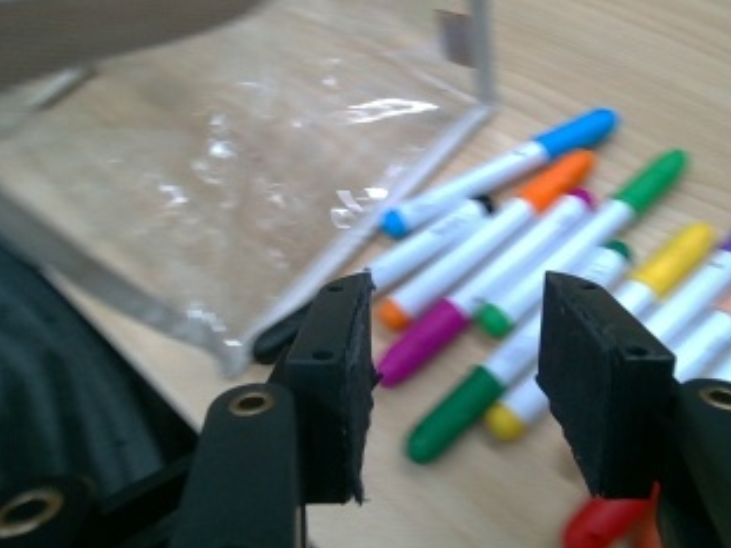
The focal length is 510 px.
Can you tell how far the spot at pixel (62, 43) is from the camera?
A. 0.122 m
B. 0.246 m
A. 0.122 m
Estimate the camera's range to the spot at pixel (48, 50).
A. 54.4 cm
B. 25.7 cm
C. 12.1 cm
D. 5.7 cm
C. 12.1 cm
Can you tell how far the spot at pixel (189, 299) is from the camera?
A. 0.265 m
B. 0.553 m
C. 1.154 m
A. 0.265 m
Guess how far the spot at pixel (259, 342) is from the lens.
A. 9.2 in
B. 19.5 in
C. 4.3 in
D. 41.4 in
A. 9.2 in
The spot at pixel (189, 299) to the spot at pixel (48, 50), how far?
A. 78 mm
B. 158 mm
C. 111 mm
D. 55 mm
B. 158 mm
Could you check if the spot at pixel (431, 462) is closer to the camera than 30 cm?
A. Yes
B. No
A. Yes
